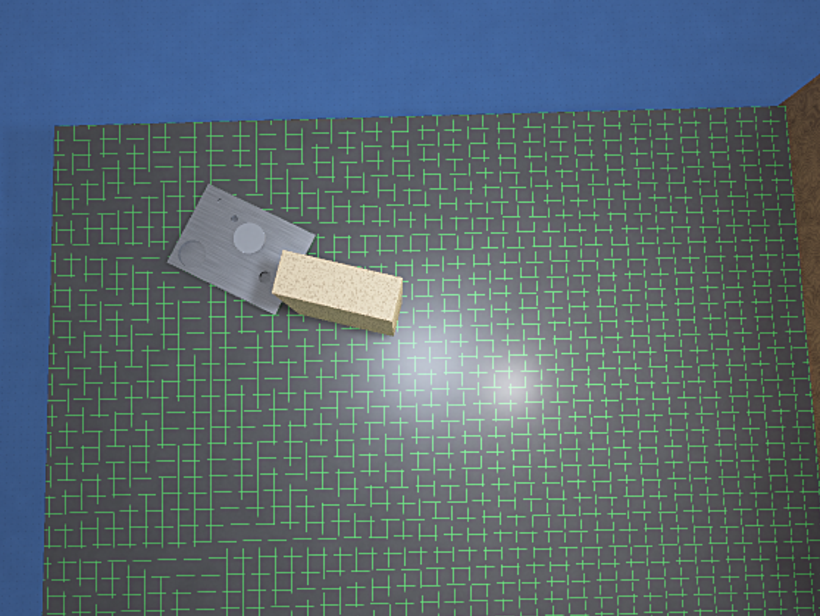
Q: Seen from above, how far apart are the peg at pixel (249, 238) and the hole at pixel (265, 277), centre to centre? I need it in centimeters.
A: 7 centimetres
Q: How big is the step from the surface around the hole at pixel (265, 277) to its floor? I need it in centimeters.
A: 1 centimetre
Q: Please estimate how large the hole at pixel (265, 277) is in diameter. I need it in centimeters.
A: 2 centimetres
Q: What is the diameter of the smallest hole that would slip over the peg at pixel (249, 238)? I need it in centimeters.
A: 5 centimetres
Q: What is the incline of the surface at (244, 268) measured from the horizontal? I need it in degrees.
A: 0°
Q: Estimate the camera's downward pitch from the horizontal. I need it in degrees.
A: 82°
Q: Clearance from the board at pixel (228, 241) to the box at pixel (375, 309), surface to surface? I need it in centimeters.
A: 2 centimetres
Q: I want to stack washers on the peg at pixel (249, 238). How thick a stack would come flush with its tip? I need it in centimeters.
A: 1 centimetre
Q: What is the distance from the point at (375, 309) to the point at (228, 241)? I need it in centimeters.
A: 37 centimetres
